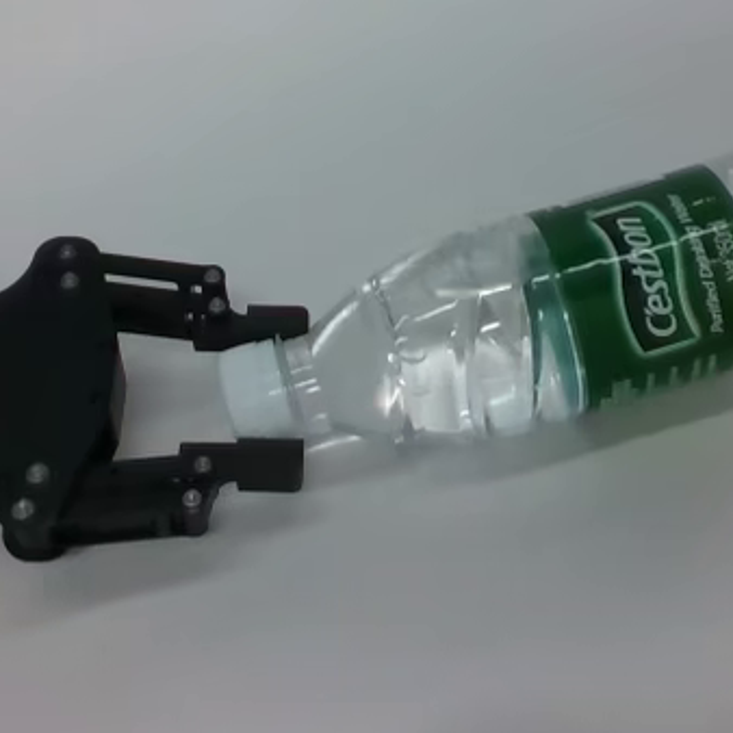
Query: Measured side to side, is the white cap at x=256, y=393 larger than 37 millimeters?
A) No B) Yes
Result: A)
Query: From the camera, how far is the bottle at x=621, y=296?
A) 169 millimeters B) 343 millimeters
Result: B)
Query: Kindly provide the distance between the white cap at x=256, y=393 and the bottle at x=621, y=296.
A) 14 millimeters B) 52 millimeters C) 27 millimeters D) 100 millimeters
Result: D)
